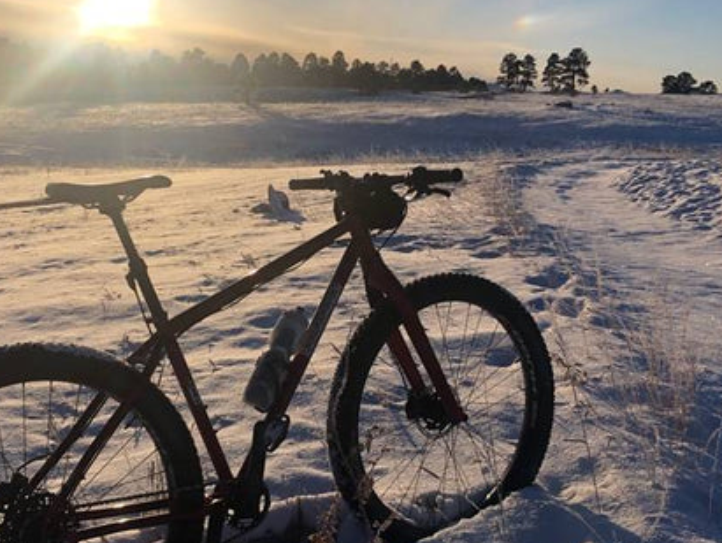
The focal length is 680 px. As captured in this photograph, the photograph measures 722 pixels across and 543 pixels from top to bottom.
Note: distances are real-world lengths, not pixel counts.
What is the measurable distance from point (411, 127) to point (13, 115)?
94.5ft

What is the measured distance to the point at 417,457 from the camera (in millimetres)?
3774

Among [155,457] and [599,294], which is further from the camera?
[599,294]

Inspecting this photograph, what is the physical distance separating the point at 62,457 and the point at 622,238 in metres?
9.37

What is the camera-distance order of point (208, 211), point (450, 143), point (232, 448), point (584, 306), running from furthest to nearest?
1. point (450, 143)
2. point (208, 211)
3. point (584, 306)
4. point (232, 448)

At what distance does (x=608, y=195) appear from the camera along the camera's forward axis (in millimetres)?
14728

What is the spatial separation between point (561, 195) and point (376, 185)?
1220 centimetres

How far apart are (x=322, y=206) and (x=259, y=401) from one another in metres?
10.3

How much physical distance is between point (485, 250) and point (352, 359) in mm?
6042

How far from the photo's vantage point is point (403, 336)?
10.2 ft

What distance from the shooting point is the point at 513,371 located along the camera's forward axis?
189 inches

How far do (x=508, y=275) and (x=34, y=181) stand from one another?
15.8 m

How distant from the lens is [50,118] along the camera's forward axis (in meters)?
46.0

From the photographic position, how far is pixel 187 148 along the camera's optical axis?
34875 mm

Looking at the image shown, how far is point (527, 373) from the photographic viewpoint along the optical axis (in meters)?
3.33

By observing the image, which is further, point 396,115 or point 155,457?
point 396,115

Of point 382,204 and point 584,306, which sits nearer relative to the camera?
point 382,204

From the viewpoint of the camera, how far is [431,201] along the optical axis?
12.5m

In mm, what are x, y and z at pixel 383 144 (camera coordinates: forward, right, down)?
(38115, 1207, -6871)

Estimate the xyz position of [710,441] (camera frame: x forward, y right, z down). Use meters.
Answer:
(4.00, 2.03, 1.00)

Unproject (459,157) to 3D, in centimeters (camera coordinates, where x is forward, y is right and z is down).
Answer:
(2589, 362, -419)

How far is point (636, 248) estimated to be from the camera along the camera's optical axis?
31.3ft

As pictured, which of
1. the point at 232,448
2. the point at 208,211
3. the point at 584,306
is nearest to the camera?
the point at 232,448
